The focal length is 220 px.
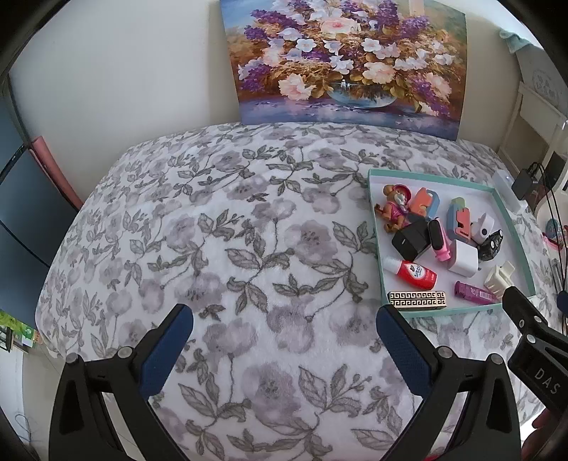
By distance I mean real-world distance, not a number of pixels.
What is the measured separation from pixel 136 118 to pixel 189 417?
890mm

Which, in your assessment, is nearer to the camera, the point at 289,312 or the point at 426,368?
the point at 426,368

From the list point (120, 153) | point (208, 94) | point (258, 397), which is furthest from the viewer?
point (120, 153)

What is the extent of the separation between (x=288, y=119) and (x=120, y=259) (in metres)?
0.505

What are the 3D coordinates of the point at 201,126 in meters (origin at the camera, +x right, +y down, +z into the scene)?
(-0.266, -0.382, 0.601)

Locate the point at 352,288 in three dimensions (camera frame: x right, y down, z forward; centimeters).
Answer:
(8.5, 5.4, 25.3)

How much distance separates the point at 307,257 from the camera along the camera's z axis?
28.5 cm

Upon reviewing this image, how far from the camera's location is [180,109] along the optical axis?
552mm

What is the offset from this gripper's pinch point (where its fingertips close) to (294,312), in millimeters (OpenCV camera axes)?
(14, 47, 116)

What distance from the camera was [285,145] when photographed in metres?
0.439

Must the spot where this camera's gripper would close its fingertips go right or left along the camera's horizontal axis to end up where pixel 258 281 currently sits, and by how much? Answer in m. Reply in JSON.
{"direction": "left", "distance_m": 0.031}

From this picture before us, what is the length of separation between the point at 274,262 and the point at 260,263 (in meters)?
0.019

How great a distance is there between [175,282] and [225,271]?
8.1 cm

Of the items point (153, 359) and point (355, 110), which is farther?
point (355, 110)

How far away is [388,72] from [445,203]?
0.335 metres

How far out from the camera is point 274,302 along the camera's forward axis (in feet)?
0.845

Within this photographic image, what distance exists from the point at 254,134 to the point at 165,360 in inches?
20.67

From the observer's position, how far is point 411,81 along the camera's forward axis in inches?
13.43

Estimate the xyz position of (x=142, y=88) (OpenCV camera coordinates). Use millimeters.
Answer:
(-479, -531, 480)

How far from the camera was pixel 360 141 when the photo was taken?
16.53 inches

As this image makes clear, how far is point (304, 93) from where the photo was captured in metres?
0.438

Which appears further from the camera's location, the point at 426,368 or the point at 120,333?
the point at 120,333

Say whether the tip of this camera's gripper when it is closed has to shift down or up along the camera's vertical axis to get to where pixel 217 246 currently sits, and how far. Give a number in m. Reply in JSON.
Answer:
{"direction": "up", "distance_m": 0.031}

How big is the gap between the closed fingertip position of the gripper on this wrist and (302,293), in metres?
0.134

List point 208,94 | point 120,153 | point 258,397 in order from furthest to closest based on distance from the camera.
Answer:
1. point 120,153
2. point 208,94
3. point 258,397

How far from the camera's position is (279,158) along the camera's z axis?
41.4 centimetres

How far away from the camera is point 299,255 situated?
289 millimetres
